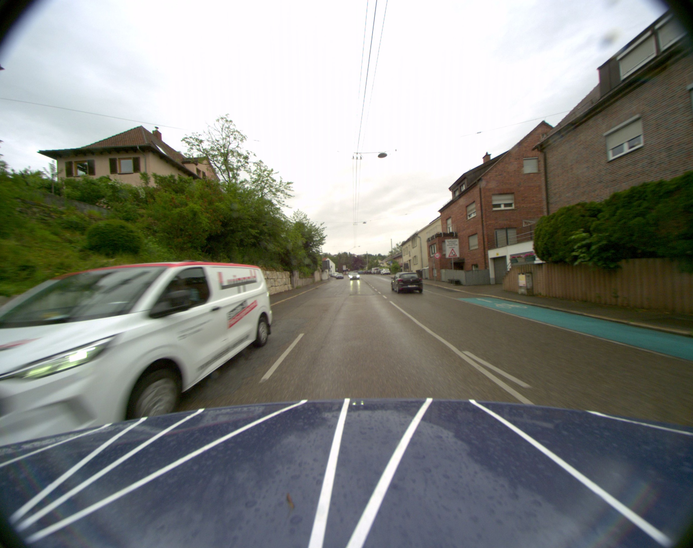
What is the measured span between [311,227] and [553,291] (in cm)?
3359

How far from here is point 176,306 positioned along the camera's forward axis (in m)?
3.03

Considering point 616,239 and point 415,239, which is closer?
point 616,239

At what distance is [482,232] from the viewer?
2060 cm

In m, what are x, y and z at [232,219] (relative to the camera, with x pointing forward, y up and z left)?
(15.12, 3.58, 7.16)

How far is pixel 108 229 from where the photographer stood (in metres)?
8.49

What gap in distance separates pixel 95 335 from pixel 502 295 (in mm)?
16530

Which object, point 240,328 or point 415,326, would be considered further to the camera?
point 415,326

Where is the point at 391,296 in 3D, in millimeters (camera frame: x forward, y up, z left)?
(17034, -1369, -3067)

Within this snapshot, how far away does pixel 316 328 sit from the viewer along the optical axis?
7.66 m

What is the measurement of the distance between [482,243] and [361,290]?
11.2 meters

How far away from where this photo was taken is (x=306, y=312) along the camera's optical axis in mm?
11320

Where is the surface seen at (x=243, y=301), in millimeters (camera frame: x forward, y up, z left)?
(4938, -496, 2122)

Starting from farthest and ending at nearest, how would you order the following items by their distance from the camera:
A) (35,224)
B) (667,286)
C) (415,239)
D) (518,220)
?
(415,239) > (518,220) > (35,224) > (667,286)

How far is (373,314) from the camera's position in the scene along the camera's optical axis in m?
10.2

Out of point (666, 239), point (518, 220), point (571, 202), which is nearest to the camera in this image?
point (666, 239)

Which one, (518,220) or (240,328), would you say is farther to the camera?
(518,220)

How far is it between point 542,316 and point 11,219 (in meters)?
16.7

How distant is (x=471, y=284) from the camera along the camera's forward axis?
64.8 ft

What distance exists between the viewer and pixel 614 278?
8.41 m

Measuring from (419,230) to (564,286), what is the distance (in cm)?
2615

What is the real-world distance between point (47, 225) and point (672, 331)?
821 inches

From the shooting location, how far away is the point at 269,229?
73.1 ft
